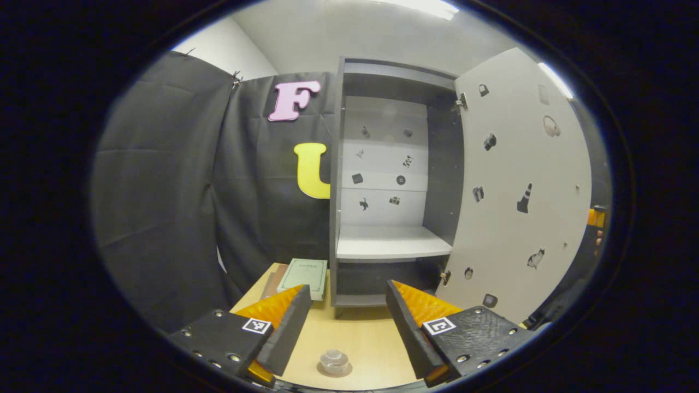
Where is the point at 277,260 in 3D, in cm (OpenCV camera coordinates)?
(-42.4, 41.8, 91.6)

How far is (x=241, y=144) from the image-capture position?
0.826 metres

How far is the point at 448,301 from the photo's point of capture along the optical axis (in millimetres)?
394

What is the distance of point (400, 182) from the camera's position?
707 mm

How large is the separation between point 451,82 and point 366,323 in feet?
3.341

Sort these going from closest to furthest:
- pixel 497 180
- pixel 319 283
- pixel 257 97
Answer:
pixel 497 180
pixel 319 283
pixel 257 97

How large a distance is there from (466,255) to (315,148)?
2.772 feet

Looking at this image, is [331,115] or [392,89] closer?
[392,89]

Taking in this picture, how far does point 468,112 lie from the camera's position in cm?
34.5

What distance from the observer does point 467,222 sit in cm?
39.9

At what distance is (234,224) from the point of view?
33.68 inches

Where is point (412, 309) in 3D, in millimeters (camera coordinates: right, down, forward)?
(45, 88, 93)

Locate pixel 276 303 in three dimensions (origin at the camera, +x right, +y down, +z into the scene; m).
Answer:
(-0.054, 0.090, 0.101)

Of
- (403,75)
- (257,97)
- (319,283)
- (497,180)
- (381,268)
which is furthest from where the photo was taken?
(257,97)

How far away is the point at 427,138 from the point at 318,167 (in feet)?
1.826

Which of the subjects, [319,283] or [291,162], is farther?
[291,162]

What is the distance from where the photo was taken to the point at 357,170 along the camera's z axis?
70.3 cm

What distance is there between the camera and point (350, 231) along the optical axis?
64.6 cm

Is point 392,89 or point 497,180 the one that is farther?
point 392,89

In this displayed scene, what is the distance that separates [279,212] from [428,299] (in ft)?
2.917

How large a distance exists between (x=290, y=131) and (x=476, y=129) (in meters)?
0.867

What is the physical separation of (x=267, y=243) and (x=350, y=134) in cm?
79.8

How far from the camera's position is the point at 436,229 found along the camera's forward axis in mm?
593
